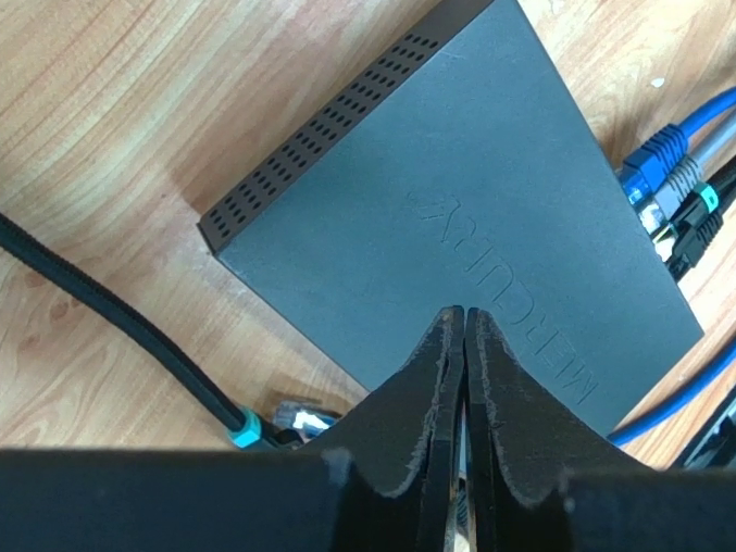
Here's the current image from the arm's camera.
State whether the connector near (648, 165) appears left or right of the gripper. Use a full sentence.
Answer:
Relative to my fingers, the connector near (648, 165) is on my right.
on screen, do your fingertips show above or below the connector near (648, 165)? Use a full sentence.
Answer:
The fingertips appear below the connector near (648, 165) in the image.
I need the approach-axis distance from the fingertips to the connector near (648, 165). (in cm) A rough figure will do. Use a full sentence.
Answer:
In the gripper's forward direction, the gap from the tips to the connector near (648, 165) measures 9 cm.
